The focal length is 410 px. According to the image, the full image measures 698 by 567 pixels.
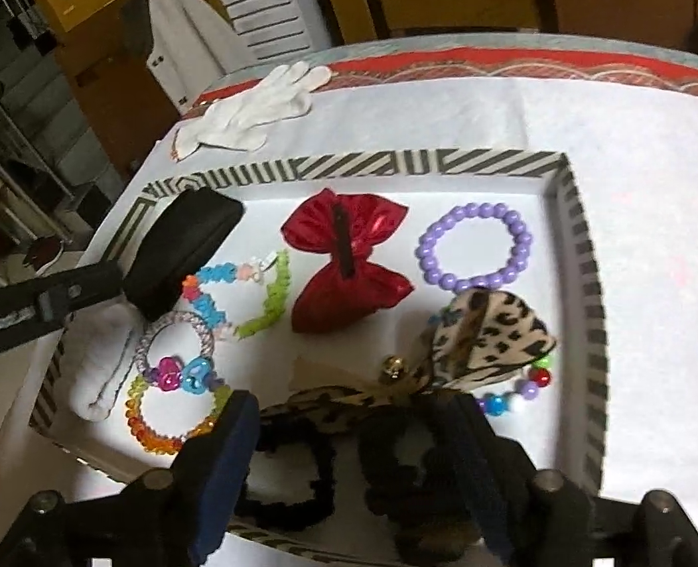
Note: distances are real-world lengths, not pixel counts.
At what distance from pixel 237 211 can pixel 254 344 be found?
0.111m

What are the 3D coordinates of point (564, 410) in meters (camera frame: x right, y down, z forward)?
(0.102, 0.059, 0.166)

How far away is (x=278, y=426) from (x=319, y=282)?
0.088 meters

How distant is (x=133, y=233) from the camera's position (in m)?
0.309

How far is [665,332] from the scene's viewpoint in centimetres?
17.2

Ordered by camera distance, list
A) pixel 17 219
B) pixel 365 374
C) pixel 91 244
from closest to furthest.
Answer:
pixel 365 374
pixel 91 244
pixel 17 219

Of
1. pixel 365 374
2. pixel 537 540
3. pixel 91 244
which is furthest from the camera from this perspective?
pixel 91 244

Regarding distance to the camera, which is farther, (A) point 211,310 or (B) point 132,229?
(B) point 132,229

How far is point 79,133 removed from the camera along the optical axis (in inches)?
79.21

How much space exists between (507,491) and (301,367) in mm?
160

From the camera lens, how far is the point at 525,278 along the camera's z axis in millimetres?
212

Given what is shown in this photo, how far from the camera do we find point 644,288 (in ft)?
0.622

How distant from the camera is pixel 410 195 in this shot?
270mm

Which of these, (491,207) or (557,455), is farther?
(491,207)

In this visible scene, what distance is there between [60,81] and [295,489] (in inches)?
123.20

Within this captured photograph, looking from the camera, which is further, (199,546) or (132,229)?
(132,229)

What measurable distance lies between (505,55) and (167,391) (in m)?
0.444

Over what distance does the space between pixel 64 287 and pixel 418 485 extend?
0.513ft

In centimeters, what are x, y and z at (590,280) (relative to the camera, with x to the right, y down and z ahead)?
(11.5, -0.2, 17.0)

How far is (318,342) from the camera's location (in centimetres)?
22.6

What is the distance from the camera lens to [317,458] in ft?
0.569

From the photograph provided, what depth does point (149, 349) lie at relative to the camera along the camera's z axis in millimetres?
257

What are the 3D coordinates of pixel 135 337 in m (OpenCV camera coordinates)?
(-0.148, 0.036, 0.253)
